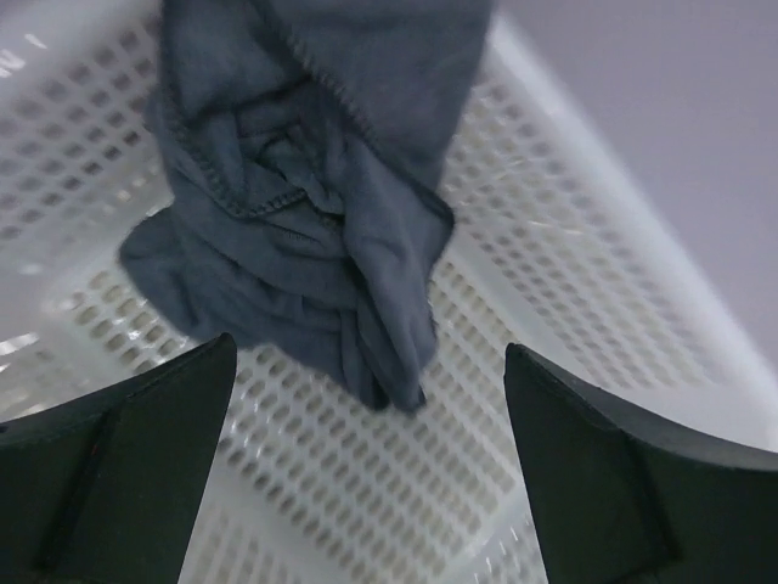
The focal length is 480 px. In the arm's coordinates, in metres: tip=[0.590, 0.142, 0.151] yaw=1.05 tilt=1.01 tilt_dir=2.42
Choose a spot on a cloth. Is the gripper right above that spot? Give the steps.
Cloth: pixel (304, 116)
Going straight down, the gripper lands at: (317, 346)
Offset right in the image ~ -0.017 m
Offset up in the image ~ 0.095 m
Image right, in the arm's axes = (cos(yaw), sin(yaw)) = (cos(1.05), sin(1.05)) = (0.498, 0.867)
Image up, in the arm's axes = (-sin(yaw), cos(yaw)) = (-0.867, 0.498)
Move = offset right * image right + offset up * image up = -0.017 * (0.498, 0.867) + 0.095 * (-0.867, 0.498) = (-0.091, 0.033) m
New position = tip + move = (0.590, 0.142) + (-0.091, 0.033) = (0.499, 0.175) m
Distance to move = sqrt((-0.091)**2 + 0.033**2) = 0.097 m
Lined up (within 0.02 m)? 0.097 >= 0.02, so no
